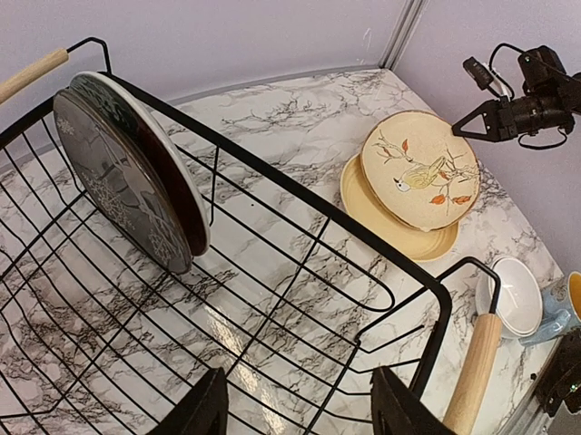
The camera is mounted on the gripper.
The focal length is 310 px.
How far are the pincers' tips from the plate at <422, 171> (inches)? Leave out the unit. 16.7
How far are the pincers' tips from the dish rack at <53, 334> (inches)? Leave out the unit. 13.2
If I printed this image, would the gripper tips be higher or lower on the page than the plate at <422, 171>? lower
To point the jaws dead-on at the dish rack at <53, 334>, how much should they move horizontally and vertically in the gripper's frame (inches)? left 11.1 / down 5.4
